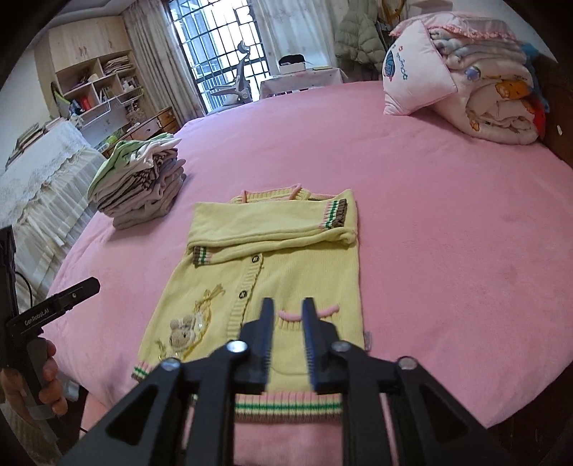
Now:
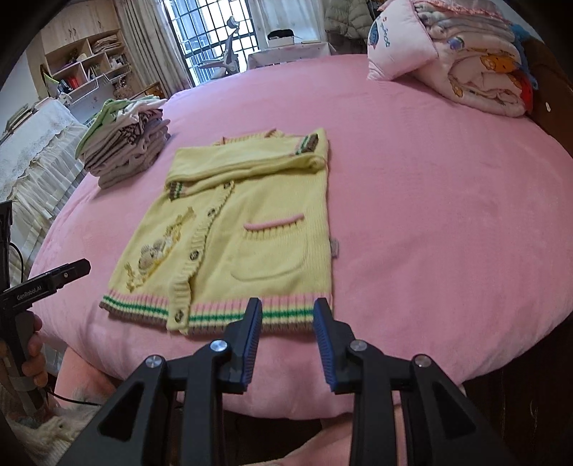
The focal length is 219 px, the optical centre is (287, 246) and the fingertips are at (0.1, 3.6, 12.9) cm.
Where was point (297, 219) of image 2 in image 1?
[332, 312]
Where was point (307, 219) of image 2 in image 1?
[342, 312]
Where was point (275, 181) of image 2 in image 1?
[305, 257]
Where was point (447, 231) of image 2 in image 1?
[470, 311]
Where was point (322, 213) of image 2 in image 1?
[356, 304]
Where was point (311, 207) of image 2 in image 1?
[345, 296]
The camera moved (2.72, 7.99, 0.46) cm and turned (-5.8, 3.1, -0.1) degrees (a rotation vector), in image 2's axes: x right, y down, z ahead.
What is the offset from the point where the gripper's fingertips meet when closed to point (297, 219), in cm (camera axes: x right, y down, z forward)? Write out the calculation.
Match in image 1: (332, 312)
Lens distortion: small
With the camera's turn undone = (332, 312) rotated by (5.8, -3.1, 0.1) degrees = (319, 288)
Parallax in y = 288 − 219 = 69 px
Pixels from centre = 288 − 246 = 42 px
Depth = (focal length × move down − pixels from centre × move ahead) ÷ parallax = (219 × 7.99 − 42 × 0.46) ÷ 69 = (1749.81 − 19.32) ÷ 69 = 1730.49 ÷ 69 = 25.1 cm
Right of the camera = (x − centre x) × depth ÷ focal length = (297 − 287) × 25.1 ÷ 219 = 1.1 cm
Down from the camera = (y − centre y) × depth ÷ focal length = (219 − 246) × 25.1 ÷ 219 = -3.1 cm
From the fingertips = (right, down, depth) − fingertips = (1.1, -3.1, 25.1) − (0.1, 3.6, 12.9) = (1.0, -6.7, 12.2) cm
If I closed now, would that point be between the fingertips? no
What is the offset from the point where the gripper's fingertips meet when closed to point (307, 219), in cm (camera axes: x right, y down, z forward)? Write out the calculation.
Match in image 1: (342, 312)
Lens distortion: small
With the camera's turn undone = (342, 312) rotated by (5.8, -3.1, 0.1) degrees = (328, 288)
Parallax in y = 288 − 219 = 69 px
Pixels from centre = 288 − 246 = 42 px
Depth = (focal length × move down − pixels from centre × move ahead) ÷ parallax = (219 × 7.99 − 42 × 0.46) ÷ 69 = (1749.81 − 19.32) ÷ 69 = 1730.49 ÷ 69 = 25.1 cm
Right of the camera = (x − centre x) × depth ÷ focal length = (307 − 287) × 25.1 ÷ 219 = 2.3 cm
Down from the camera = (y − centre y) × depth ÷ focal length = (219 − 246) × 25.1 ÷ 219 = -3.1 cm
From the fingertips = (right, down, depth) − fingertips = (2.3, -3.1, 25.1) − (0.1, 3.6, 12.9) = (2.2, -6.7, 12.2) cm
If I closed now, would that point be between the fingertips? no
